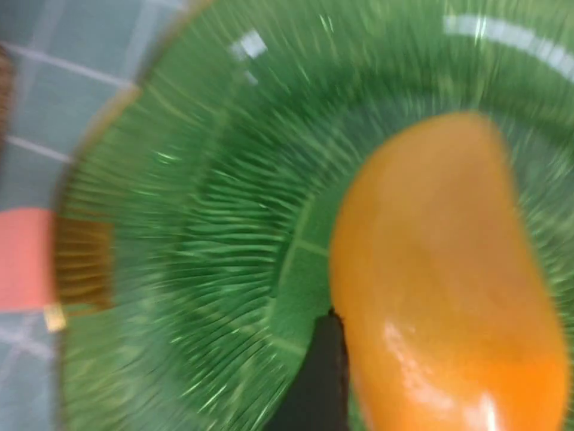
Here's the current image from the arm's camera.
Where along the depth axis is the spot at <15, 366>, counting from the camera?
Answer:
Close to 22.8 cm.
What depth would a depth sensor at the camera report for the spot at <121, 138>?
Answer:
Its depth is about 21.0 cm.
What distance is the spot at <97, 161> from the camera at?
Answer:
It's 20.9 cm away.
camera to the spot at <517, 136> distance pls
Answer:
20.5 cm or so.
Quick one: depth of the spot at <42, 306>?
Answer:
I'd estimate 19.4 cm.
